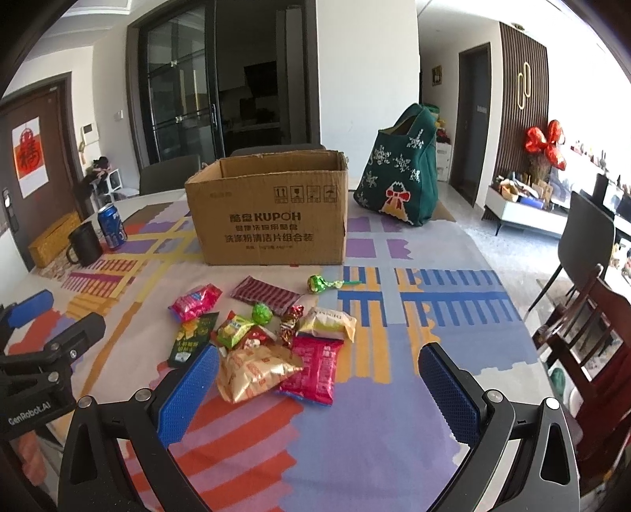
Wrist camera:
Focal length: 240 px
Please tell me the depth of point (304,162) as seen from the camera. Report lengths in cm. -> That's 40.2 centimeters.
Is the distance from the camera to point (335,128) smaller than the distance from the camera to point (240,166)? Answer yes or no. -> no
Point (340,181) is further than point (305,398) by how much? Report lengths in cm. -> Close to 7.8 centimeters.
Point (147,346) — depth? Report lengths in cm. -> I'd say 25.0 centimeters.
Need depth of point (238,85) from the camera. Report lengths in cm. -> Around 269.0 centimeters.
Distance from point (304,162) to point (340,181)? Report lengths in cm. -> About 15.3 centimeters apart.
